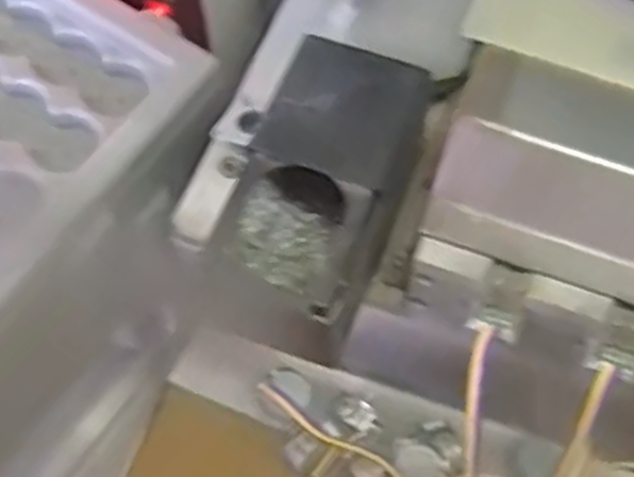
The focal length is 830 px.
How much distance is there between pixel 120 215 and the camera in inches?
14.96

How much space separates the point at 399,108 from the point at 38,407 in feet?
0.777

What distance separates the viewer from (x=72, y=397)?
45.2 centimetres

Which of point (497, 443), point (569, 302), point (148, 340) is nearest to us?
point (569, 302)

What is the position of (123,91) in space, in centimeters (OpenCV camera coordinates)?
(-9.3, -7.2, 40.9)

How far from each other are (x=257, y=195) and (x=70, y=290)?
9.8 centimetres

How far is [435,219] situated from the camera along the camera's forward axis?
0.990 feet

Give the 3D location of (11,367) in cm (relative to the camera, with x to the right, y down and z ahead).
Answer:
(-13.1, 5.6, 37.3)

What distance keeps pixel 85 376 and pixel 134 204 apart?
113 millimetres

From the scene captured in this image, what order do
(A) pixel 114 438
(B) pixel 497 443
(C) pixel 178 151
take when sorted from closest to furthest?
(C) pixel 178 151
(B) pixel 497 443
(A) pixel 114 438

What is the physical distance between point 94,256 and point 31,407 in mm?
91

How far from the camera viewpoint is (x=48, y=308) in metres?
0.367

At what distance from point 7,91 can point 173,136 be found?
0.283ft

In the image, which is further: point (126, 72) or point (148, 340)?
point (148, 340)

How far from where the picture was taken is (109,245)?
0.382 meters

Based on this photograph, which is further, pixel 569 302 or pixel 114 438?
pixel 114 438

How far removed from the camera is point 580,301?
0.949 feet

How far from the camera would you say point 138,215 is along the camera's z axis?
0.394 metres

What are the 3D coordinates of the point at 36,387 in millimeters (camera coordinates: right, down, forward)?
(-131, 70, 406)

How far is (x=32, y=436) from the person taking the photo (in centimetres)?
43.7

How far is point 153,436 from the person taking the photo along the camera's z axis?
17.31 inches

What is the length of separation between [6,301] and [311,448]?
164 mm

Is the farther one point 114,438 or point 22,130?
point 114,438
